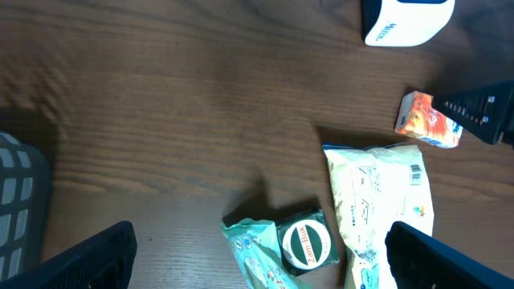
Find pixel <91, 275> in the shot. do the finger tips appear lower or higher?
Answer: higher
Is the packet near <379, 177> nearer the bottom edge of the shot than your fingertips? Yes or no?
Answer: no
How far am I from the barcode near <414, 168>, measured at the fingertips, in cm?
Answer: 26.6 cm
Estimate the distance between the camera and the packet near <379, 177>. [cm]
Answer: 27.5 cm
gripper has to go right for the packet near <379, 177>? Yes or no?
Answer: yes
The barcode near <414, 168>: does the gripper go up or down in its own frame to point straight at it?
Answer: down
